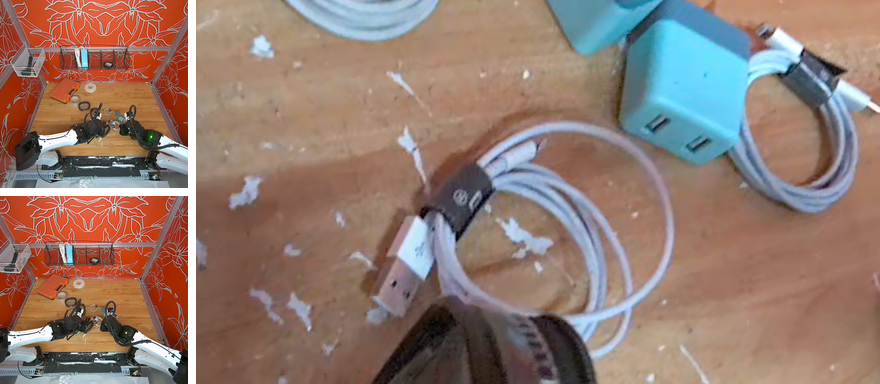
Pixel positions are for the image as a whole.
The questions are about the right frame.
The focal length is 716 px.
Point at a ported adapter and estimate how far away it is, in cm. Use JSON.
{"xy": [683, 90], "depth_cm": 25.2}
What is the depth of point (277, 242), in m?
0.203
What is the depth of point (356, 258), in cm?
21.1
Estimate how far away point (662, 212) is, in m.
0.264
